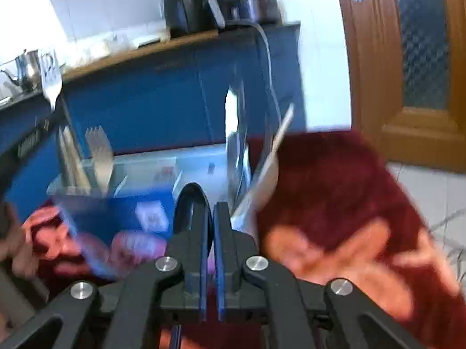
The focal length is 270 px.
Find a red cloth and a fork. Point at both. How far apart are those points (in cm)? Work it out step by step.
Red cloth: pixel (336, 216), depth ~ 27.7 cm
Fork: pixel (95, 135), depth ~ 26.5 cm
Offset across the image ~ 27.6 cm
Depth offset = 27.7 - 26.5 = 1.2 cm
Distance = sqrt(offset across the image**2 + depth offset**2) = sqrt(27.6**2 + 1.2**2) = 27.6 cm
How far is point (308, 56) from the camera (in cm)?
140.3
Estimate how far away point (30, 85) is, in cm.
88.5
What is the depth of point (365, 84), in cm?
120.9
